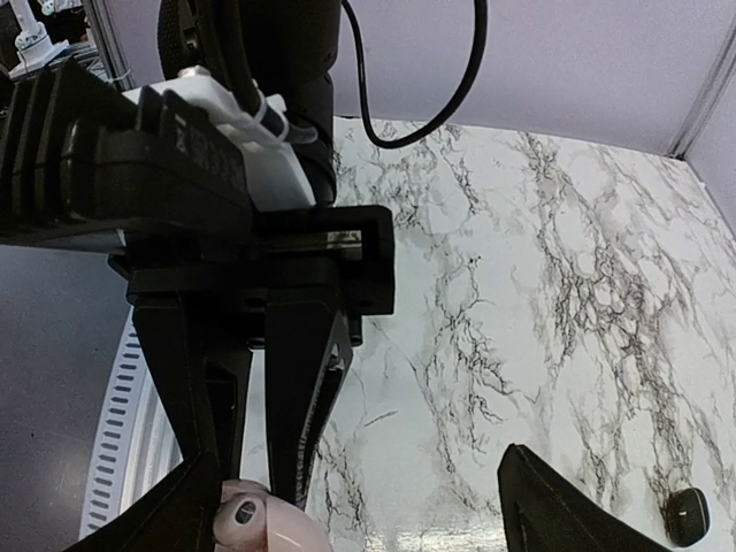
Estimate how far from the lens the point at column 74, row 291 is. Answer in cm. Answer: approximately 36.4 cm
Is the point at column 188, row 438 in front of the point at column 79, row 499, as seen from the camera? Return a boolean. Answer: true
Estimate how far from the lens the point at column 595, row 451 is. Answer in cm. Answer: approximately 27.8 cm
